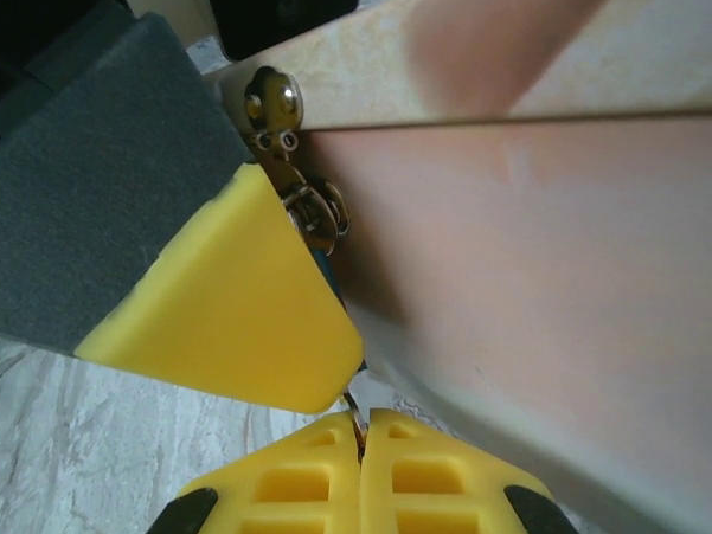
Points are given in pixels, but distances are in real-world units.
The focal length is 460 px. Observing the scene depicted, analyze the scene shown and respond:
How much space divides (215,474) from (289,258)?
0.112ft

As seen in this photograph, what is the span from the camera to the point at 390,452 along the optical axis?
0.074m

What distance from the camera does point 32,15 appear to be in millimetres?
76

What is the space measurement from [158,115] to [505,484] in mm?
73

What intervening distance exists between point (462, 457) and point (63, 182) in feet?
0.234

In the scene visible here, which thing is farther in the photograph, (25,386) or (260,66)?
(25,386)

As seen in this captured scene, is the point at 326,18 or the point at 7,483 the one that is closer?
the point at 326,18

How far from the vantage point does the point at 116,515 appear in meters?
0.240

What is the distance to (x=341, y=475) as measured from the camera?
0.068 m

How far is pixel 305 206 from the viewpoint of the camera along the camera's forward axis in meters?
0.094

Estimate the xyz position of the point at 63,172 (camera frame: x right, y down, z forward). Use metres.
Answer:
(-0.041, -0.013, 0.064)

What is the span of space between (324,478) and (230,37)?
110 millimetres

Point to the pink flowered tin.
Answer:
[530, 271]

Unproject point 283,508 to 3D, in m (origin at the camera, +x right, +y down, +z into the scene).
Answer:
(-0.009, 0.031, 0.060)

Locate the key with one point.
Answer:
(354, 417)

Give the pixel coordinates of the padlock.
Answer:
[327, 270]

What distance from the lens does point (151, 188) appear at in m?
0.065

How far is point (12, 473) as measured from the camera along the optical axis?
29.6 centimetres

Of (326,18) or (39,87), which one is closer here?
(39,87)

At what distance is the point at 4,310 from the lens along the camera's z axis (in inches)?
2.37
